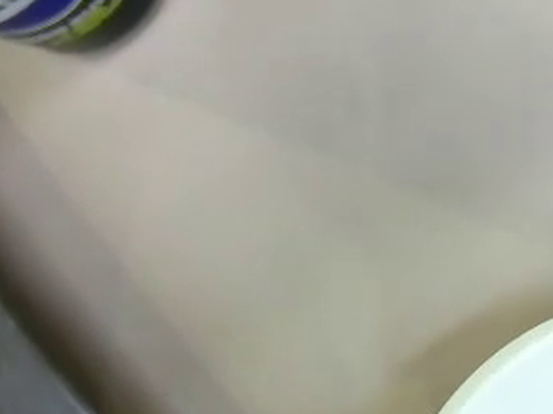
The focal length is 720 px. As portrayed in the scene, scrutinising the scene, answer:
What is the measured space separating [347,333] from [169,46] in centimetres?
8.7

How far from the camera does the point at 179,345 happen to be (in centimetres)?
18.8

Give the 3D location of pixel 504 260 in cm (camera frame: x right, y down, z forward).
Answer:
(5.6, 1.3, 17.0)

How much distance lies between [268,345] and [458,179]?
0.064 m

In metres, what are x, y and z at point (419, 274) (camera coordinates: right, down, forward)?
(0.035, 0.016, 0.174)

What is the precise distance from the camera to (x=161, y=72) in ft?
0.600

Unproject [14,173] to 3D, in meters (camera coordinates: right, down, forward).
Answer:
(-0.073, -0.011, 0.193)

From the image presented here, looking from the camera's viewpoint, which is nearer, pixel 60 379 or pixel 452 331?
pixel 452 331

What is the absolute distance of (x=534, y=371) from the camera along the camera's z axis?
0.128m

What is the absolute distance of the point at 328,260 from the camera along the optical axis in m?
0.178

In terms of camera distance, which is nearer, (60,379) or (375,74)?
(375,74)

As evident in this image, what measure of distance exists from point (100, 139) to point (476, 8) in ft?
0.333

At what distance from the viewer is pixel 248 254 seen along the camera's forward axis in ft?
0.598

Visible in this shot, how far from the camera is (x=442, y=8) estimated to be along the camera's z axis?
16.8 centimetres

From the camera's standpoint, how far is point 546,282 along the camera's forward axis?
169mm

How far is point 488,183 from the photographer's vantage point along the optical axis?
0.170m

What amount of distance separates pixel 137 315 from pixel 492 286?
9.3cm

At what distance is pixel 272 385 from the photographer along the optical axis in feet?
0.603

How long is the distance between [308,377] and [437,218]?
0.172 ft

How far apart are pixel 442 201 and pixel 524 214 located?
2.0 centimetres
